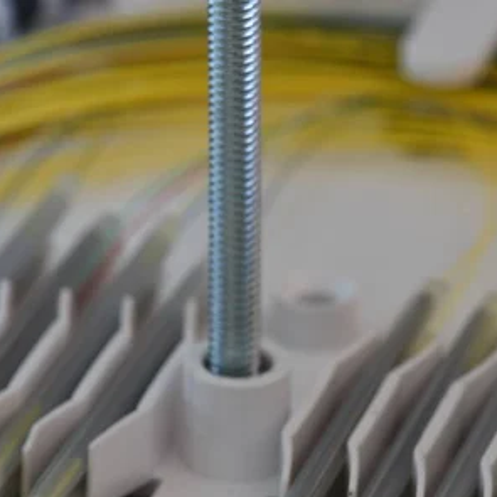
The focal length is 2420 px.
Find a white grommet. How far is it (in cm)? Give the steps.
Position in the image: (235, 418)
Edge pixels: (233, 479), (267, 346)
Size in the image = √((267 − 233)² + (479 − 346)²) = 137 px
Physical size ≈ 1.1 cm
Depth = focal length × physical size ÷ size in the image = 2420 × 1.1 ÷ 137 = 19.4 cm
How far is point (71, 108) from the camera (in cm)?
22.8
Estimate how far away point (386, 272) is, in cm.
21.7
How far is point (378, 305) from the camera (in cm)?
21.2
